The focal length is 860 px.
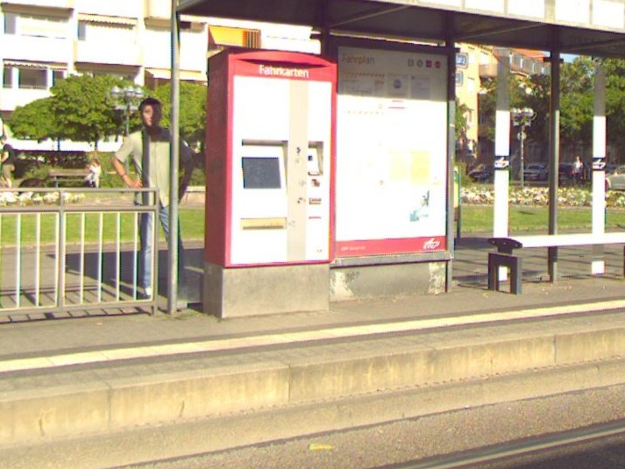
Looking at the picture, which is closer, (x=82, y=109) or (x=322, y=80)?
(x=322, y=80)

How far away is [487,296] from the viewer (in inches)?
284

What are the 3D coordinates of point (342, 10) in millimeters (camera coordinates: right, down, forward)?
(256, -1844, 7264)

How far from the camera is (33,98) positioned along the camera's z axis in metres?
40.6

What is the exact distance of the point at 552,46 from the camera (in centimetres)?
834

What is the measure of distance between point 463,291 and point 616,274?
198cm

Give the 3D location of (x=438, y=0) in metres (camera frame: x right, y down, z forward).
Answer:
(0.92, -1.64, 6.12)

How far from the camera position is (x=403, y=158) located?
763 centimetres

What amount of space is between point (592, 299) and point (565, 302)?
273 mm

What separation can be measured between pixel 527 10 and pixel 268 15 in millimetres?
2065

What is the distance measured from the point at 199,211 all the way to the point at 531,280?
3372 mm

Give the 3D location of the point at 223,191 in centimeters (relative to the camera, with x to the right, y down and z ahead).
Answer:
(-65, -31, 637)

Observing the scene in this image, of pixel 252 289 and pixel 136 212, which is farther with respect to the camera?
pixel 136 212

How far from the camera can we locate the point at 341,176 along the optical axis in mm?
7298

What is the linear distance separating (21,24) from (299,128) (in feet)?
149

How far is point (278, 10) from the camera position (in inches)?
276

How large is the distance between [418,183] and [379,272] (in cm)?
83

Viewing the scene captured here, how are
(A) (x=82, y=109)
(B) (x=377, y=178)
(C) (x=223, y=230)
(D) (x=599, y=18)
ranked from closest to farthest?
(C) (x=223, y=230), (D) (x=599, y=18), (B) (x=377, y=178), (A) (x=82, y=109)

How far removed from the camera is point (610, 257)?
34.5 ft

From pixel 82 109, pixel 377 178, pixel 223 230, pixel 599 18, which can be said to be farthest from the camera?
pixel 82 109

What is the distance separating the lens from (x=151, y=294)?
7677 mm

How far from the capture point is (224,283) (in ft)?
21.6

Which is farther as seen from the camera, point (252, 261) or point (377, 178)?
point (377, 178)
